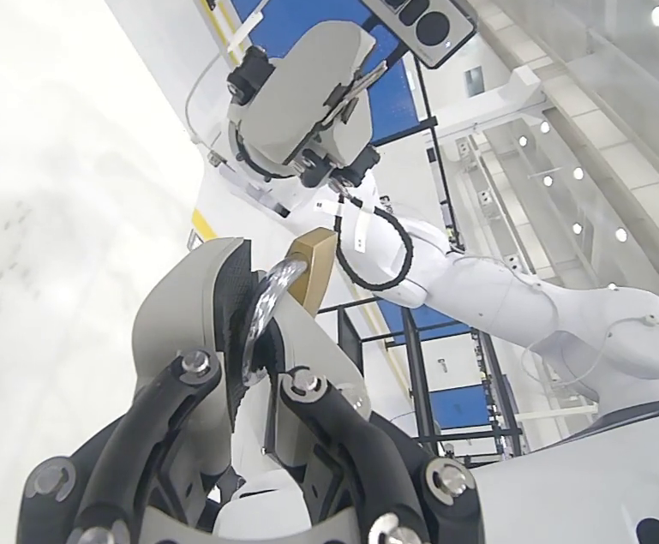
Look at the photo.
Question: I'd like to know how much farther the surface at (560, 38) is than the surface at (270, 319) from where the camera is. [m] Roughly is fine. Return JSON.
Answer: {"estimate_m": 5.2}

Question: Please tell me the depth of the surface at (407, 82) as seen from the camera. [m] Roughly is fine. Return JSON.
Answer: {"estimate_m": 3.1}

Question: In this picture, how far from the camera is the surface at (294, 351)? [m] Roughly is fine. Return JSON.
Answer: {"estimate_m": 0.1}

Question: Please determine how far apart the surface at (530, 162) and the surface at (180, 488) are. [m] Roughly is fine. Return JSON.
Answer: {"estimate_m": 6.5}

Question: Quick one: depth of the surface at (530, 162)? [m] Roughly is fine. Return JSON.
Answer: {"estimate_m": 5.8}

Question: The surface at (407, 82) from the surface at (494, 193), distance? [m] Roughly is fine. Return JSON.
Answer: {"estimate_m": 3.0}

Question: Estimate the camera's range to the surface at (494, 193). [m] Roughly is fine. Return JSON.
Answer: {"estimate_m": 5.7}

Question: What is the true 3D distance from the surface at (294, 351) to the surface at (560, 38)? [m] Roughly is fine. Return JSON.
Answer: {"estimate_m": 6.5}

